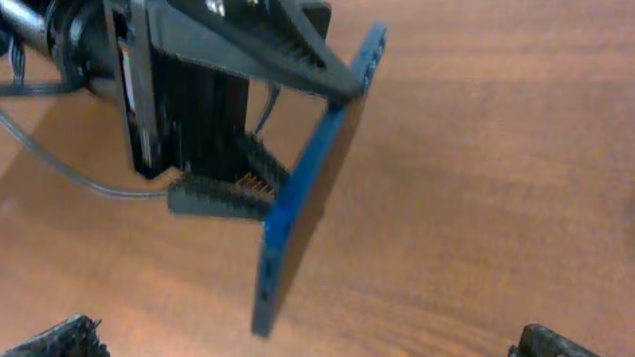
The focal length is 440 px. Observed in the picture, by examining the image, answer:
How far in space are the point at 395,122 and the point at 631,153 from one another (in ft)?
0.661

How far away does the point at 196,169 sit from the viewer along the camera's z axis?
235 mm

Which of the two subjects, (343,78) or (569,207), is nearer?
(343,78)

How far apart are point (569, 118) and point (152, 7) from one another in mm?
349

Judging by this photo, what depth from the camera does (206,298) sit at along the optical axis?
0.438 metres

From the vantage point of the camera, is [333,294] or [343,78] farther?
[333,294]

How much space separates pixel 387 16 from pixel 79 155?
0.512 meters

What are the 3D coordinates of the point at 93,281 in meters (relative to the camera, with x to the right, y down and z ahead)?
(-0.273, 0.125, 0.522)

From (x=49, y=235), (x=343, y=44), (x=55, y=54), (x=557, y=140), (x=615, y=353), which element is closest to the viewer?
(x=55, y=54)

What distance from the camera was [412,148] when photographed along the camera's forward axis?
1.395 ft

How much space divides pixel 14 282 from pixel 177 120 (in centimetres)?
54.6

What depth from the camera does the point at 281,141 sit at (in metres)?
0.507

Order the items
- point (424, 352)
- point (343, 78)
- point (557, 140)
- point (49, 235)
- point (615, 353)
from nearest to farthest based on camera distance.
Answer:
point (343, 78)
point (615, 353)
point (424, 352)
point (557, 140)
point (49, 235)

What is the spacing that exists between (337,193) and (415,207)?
81 millimetres

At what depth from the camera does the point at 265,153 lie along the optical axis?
0.854ft

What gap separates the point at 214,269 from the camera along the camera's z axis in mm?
453

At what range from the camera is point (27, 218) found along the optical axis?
0.658m

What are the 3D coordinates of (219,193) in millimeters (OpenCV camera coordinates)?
(-51, 8, 224)

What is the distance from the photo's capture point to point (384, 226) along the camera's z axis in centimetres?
39.6

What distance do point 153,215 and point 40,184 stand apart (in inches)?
11.39

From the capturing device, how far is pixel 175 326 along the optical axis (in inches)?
17.18

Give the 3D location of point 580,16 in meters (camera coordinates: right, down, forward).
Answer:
(0.252, -0.155, 0.420)

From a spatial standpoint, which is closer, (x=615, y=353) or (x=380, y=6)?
(x=615, y=353)
